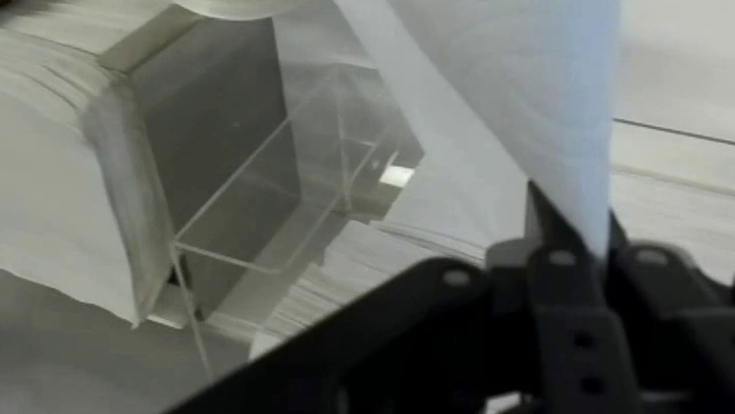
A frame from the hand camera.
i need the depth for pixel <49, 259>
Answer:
41.2cm.
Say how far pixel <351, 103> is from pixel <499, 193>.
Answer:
29.1cm.
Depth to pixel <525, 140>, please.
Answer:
14.4cm.
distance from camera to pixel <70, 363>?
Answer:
44.0cm.
